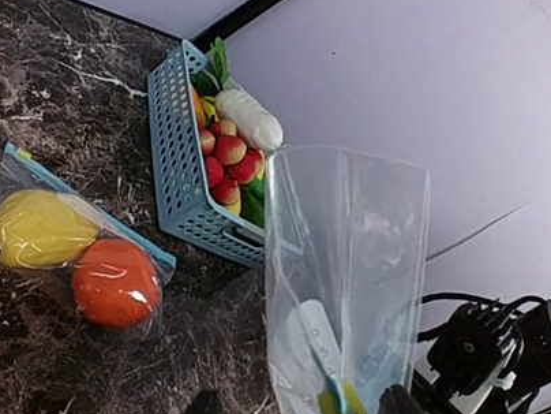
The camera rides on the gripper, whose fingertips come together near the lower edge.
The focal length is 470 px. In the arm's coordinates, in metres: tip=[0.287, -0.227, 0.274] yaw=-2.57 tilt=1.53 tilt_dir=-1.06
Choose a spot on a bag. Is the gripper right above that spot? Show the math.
Bag: pixel (44, 234)
Going straight down, the gripper lands: below the picture
Gap right in the picture ~ -0.025 m
Gap up in the picture ~ 0.183 m
Picture right, in the arm's axes = (cos(yaw), sin(yaw)) = (cos(-2.57), sin(-2.57)) = (-0.841, -0.541)
Picture up, in the arm's axes = (-sin(yaw), cos(yaw)) = (0.541, -0.841)
Move = gap right * picture right + gap up * picture up = -0.025 * (-0.841, -0.541) + 0.183 * (0.541, -0.841) = (0.120, -0.140) m
New position = tip + move = (0.287, -0.227) + (0.120, -0.140) = (0.407, -0.367) m
Length of the move = sqrt(0.120**2 + (-0.140)**2) = 0.184 m
Lined up (within 0.02 m)? 0.184 >= 0.02, so no
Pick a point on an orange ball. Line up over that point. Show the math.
Orange ball: pixel (116, 287)
Going straight down, the gripper lands: below the picture
Gap right in the picture ~ 0.042 m
Gap up in the picture ~ 0.188 m
Picture right, in the arm's axes = (cos(yaw), sin(yaw)) = (cos(-2.57), sin(-2.57)) = (-0.841, -0.541)
Picture up, in the arm's axes = (-sin(yaw), cos(yaw)) = (0.541, -0.841)
Move = gap right * picture right + gap up * picture up = 0.042 * (-0.841, -0.541) + 0.188 * (0.541, -0.841) = (0.066, -0.181) m
New position = tip + move = (0.287, -0.227) + (0.066, -0.181) = (0.353, -0.408) m
Length of the move = sqrt(0.066**2 + (-0.181)**2) = 0.193 m
Lined up to begin with (within 0.02 m)? 0.193 >= 0.02, so no
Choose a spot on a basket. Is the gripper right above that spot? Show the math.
Basket: pixel (191, 216)
Going straight down, the gripper lands: below the picture
Gap right in the picture ~ 0.098 m
Gap up in the picture ~ 0.359 m
Picture right, in the arm's axes = (cos(yaw), sin(yaw)) = (cos(-2.57), sin(-2.57)) = (-0.841, -0.541)
Picture up, in the arm's axes = (-sin(yaw), cos(yaw)) = (0.541, -0.841)
Move = gap right * picture right + gap up * picture up = 0.098 * (-0.841, -0.541) + 0.359 * (0.541, -0.841) = (0.112, -0.355) m
New position = tip + move = (0.287, -0.227) + (0.112, -0.355) = (0.399, -0.582) m
Length of the move = sqrt(0.112**2 + (-0.355)**2) = 0.372 m
Lined up (within 0.02 m)? 0.372 >= 0.02, so no
